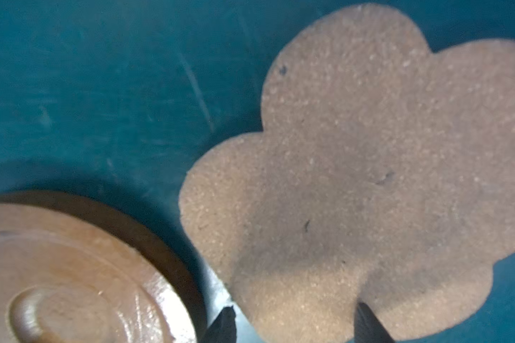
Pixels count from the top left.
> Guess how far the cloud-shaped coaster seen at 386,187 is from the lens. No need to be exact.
8 centimetres.
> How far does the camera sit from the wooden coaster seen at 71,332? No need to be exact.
Estimated at 10 centimetres.
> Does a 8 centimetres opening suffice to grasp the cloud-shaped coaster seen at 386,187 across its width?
nope
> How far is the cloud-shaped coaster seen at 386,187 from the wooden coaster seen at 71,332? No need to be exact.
Around 13 centimetres, point to point.
